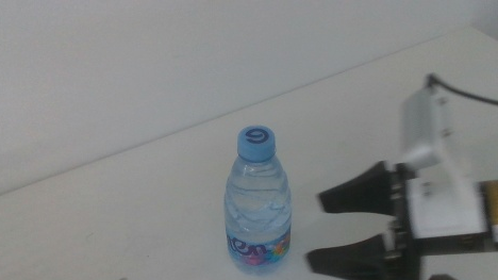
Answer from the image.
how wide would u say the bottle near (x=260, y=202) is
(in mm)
61 millimetres or so.
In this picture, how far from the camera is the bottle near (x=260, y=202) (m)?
Roughly 0.421 metres from the viewpoint.
